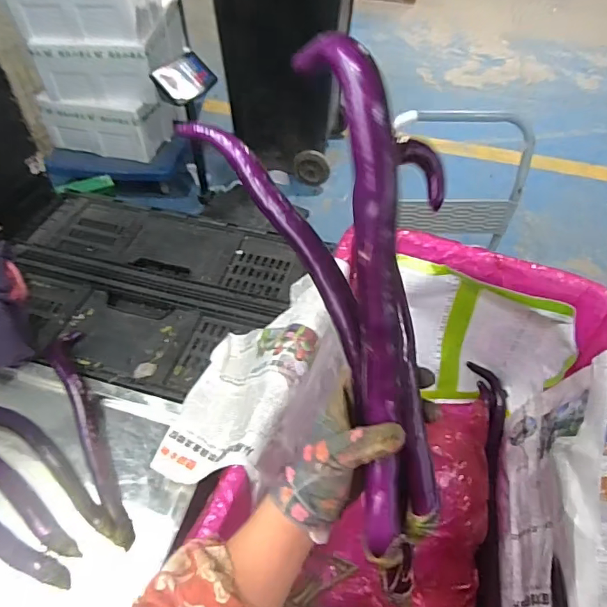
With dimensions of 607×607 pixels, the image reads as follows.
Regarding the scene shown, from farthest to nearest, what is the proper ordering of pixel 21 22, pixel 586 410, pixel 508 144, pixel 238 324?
pixel 508 144 > pixel 21 22 > pixel 238 324 > pixel 586 410

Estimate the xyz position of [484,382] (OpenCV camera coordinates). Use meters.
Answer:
(0.340, 0.149, 0.889)

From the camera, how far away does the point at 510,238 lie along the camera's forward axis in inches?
81.01

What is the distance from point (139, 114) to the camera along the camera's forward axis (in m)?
1.891

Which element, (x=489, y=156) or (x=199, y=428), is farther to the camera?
(x=489, y=156)

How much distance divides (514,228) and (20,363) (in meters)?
1.936

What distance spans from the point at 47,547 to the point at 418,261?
63.4 centimetres

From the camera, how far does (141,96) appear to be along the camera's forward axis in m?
1.861

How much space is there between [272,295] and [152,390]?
0.261m

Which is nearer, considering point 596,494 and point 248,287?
point 596,494

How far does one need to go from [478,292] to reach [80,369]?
63.0cm

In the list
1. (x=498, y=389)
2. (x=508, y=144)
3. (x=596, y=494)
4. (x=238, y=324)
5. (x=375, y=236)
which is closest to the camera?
(x=375, y=236)

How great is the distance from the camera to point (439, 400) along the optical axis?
0.901 metres

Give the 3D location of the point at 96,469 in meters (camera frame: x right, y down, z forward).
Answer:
(-0.267, 0.214, 0.608)

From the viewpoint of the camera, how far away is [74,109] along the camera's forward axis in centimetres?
188.6

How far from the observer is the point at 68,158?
6.336 feet

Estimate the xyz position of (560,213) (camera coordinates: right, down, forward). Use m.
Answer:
(1.156, -0.405, 2.124)

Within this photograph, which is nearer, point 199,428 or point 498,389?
point 199,428

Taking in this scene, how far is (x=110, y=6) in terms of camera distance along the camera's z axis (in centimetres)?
164.0

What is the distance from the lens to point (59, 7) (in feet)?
5.411

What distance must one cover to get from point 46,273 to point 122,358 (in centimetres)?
24.5

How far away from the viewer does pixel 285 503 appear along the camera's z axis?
36.9 centimetres

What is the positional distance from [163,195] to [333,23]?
0.972m
